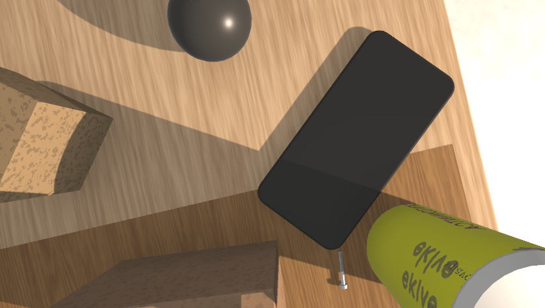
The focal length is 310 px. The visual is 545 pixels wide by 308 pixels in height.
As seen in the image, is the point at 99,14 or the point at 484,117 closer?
the point at 99,14

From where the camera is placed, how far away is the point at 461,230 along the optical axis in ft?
0.492

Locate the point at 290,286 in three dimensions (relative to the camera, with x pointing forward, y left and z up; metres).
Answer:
(0.235, -0.014, -0.102)

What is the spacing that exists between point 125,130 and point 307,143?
5.63 inches

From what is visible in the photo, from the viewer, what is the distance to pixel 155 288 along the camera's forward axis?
17.0cm

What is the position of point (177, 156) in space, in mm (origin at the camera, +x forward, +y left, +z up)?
(240, 74, -2)

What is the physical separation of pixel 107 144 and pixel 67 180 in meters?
0.038

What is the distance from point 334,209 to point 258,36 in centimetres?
14.5

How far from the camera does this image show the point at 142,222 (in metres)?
0.240

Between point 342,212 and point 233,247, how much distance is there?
8.6 centimetres

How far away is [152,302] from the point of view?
15.2cm

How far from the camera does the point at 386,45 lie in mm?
226

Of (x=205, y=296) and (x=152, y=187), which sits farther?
(x=152, y=187)

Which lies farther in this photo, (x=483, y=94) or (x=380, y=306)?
(x=483, y=94)

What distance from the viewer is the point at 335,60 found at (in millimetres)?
236

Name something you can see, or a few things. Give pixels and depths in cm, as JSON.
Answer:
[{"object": "phone", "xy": [355, 139], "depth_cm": 22.7}, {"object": "bolt", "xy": [342, 283], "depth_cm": 23.0}, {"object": "box", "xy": [44, 139], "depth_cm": 18.3}, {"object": "can", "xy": [453, 262], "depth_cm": 13.0}, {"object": "ball", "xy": [210, 27], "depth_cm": 18.8}]

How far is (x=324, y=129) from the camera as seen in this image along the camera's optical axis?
22.7 cm

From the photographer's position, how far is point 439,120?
23.3cm
